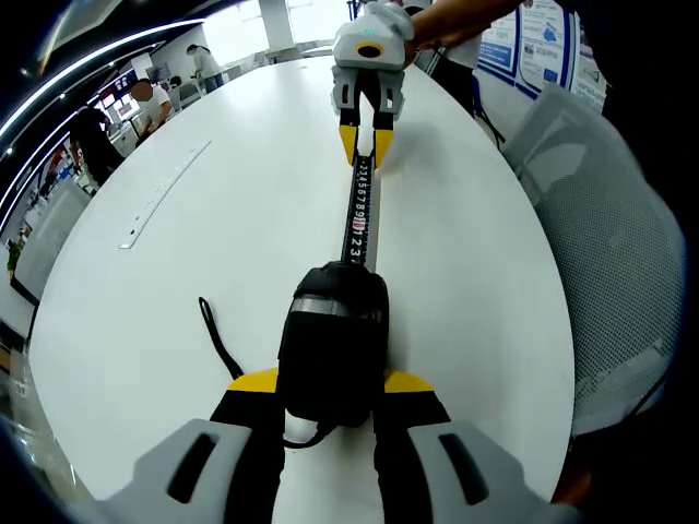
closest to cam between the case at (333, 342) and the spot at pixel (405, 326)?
the case at (333, 342)

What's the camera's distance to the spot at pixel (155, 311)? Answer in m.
approximately 0.209 m

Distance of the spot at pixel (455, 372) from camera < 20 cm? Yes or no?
yes

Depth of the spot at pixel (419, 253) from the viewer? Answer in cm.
approximately 20.5 cm

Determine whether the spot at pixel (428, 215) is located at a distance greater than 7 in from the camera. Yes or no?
yes

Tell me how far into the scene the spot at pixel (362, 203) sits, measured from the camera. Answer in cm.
approximately 23.1 cm

